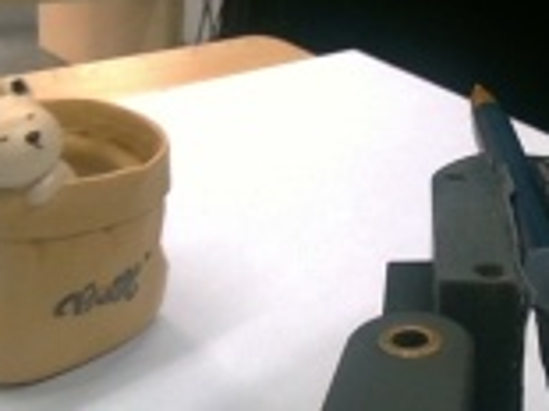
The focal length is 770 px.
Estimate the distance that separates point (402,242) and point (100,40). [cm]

191.4 cm

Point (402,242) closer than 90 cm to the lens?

yep

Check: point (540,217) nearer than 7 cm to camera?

nope

